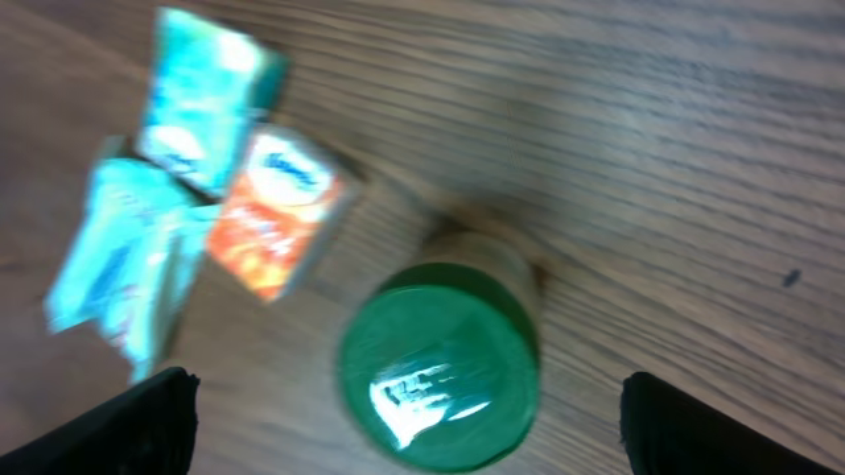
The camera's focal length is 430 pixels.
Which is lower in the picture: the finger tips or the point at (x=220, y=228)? The finger tips
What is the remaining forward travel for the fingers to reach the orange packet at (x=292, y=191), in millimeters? 110 millimeters
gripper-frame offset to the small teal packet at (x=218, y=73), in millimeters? Left 90 millimeters, up 58 millimeters and forward 131 millimeters
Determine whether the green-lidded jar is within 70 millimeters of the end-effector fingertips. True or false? True
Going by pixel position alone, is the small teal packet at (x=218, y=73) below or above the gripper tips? Above
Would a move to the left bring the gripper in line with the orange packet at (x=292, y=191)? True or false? True
